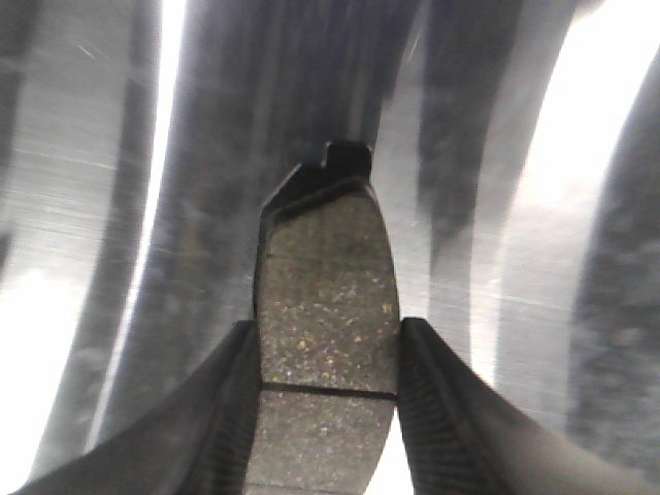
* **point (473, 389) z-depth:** 3.5 inches.
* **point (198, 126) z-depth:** 6.1 inches.
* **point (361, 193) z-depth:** 4.7 inches.
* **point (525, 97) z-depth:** 5.8 inches.
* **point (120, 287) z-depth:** 7.0 inches.
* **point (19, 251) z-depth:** 6.8 inches.
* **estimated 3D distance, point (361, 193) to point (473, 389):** 2.0 inches.
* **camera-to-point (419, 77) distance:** 5.6 inches.
